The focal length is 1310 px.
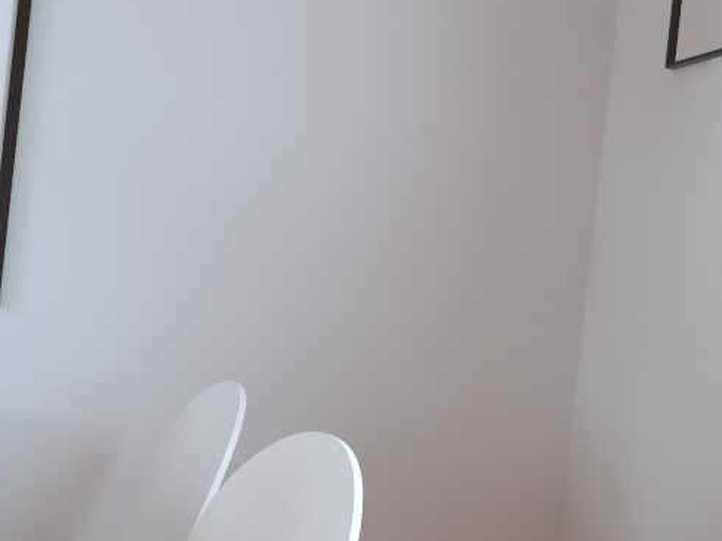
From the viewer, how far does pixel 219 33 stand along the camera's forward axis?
2295 millimetres

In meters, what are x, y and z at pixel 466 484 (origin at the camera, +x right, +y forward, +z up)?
(0.20, 2.41, -0.40)

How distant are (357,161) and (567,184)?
1.33ft

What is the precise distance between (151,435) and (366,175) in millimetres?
591

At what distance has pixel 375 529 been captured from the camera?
238cm

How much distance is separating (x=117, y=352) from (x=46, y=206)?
0.27 metres

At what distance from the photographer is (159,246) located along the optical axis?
2.28 metres

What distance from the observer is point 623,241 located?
233 cm

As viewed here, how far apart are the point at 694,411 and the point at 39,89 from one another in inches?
47.0

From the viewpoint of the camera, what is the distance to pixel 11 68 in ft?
7.22

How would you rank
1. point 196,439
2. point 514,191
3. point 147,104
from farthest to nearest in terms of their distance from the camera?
1. point 514,191
2. point 147,104
3. point 196,439

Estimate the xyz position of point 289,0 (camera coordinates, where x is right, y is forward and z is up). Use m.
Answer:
(-0.12, 2.32, 0.47)

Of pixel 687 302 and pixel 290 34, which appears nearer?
pixel 687 302

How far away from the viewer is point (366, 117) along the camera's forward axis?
2.36 m

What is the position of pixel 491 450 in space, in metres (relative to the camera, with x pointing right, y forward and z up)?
(0.24, 2.42, -0.33)

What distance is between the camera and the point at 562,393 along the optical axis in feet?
8.06

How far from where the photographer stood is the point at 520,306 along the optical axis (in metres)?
2.43

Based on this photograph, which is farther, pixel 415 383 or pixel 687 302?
pixel 415 383

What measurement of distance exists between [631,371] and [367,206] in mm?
552

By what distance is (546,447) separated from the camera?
245cm

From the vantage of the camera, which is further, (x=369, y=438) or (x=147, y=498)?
(x=369, y=438)

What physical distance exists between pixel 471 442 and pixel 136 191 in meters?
0.76

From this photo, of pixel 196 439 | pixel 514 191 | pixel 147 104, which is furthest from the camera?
pixel 514 191
